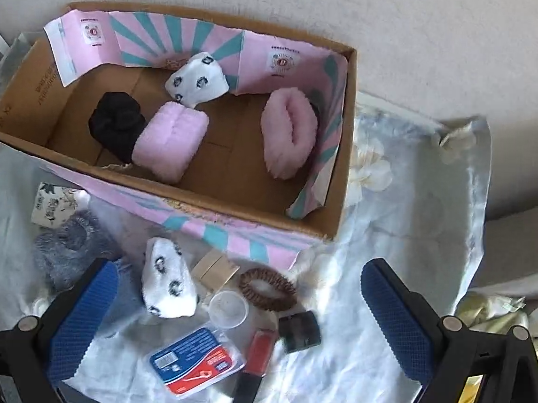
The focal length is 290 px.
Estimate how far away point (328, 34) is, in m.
0.22
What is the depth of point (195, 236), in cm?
25.8
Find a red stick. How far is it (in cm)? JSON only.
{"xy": [262, 347], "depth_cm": 21.4}
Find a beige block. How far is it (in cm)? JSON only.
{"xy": [215, 269], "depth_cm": 22.5}
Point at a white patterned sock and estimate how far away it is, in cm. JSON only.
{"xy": [196, 81], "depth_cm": 26.2}
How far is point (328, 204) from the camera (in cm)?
17.7
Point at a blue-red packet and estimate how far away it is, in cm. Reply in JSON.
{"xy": [196, 361], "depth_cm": 20.2}
